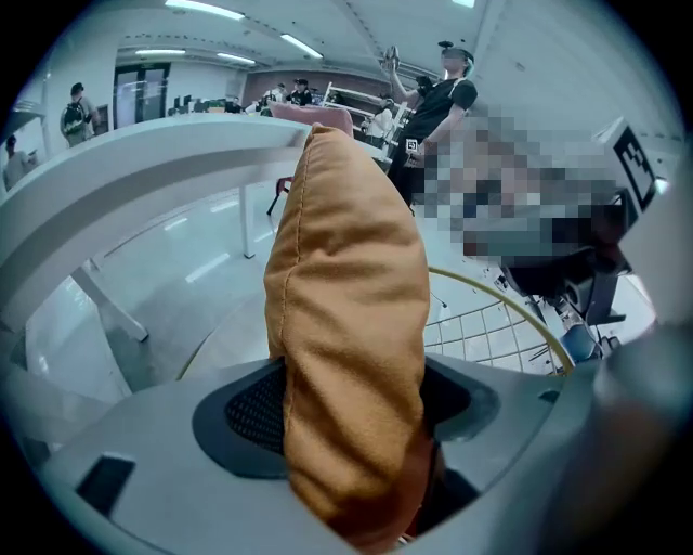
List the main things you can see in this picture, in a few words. Orange-brown cushion, white table, wire basket, people, ceiling lights
What's the range from the camera to the cushion seen at x=348, y=324? Use cm. The depth is 8.1 centimetres.
Depth to pixel x=343, y=370, please. Use cm. Depth: 7.8 centimetres.
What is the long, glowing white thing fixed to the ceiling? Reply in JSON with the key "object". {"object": "ceiling light"}
Figure out whether pixel x=384, y=236 or pixel x=429, y=242 is nearer the camera. Pixel x=384, y=236.
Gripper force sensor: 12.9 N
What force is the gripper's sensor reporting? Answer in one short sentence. The gripper's force sensor reports 12.9 N.
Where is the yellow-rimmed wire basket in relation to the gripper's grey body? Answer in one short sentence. The basket is behind the gripper's grey body, partly hidden by it.
